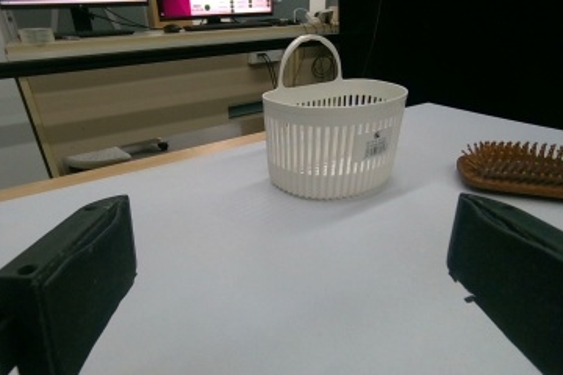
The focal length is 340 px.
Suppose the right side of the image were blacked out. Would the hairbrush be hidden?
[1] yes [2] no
[1]

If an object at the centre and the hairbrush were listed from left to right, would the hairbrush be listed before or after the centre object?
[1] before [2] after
[2]

